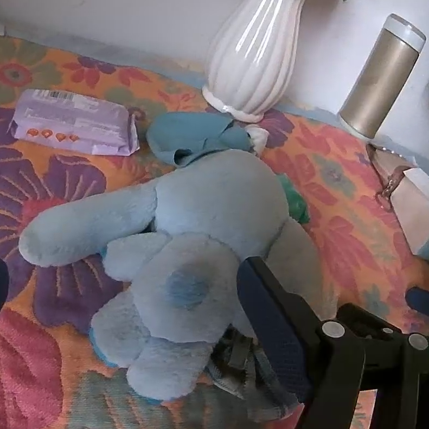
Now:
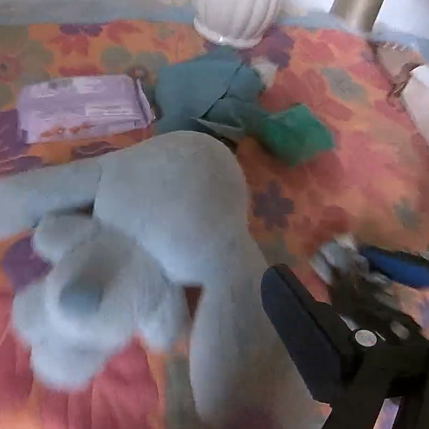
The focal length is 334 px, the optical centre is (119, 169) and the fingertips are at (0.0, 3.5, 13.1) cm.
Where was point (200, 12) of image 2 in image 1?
[210, 78]
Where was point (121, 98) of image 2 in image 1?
[112, 123]
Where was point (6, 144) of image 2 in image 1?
out of view
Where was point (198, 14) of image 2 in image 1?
[207, 81]
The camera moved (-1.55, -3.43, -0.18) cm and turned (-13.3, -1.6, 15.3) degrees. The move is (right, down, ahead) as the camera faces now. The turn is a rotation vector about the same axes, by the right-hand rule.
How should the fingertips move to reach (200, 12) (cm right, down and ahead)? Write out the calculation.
Match in image 1: (210, 78)
Lens distortion: too large to triangulate
Depth ≈ 29.1 cm
Right of the camera ≈ 7.9 cm
Down from the camera ≈ -15.3 cm
Offset = (right, down, depth) − fingertips = (7.9, -15.3, 29.1) − (0.0, 3.5, 13.1) = (7.9, -18.8, 16.0) cm
Between the fingers? no
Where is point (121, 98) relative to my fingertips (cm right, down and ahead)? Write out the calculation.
Match in image 1: (112, 123)
Lens distortion: small
Without the rotation = (112, 123) rotated by (13.3, 1.6, -15.3) degrees = (98, 43)
Shift in y = 43 − 98 = -55 px
Pixels from centre = 43 − 169 = -126 px
Depth = (focal length × move down − pixels from centre × move ahead) ÷ shift = (334 × (-3.43) − (-126) × (-0.18)) ÷ (-55) = (-1145.62 − 22.68) ÷ (-55) = -1168.3 ÷ (-55) = 21.2 cm
Right of the camera = (x − centre x) × depth ÷ focal length = (121 − 119) × 21.2 ÷ 334 = 0.1 cm
Down from the camera = (y − centre y) × depth ÷ focal length = (98 − 169) × 21.2 ÷ 334 = -4.5 cm
Offset = (right, down, depth) − fingertips = (0.1, -4.5, 21.2) − (0.0, 3.5, 13.1) = (0.1, -8.0, 8.1) cm
Between the fingers? no
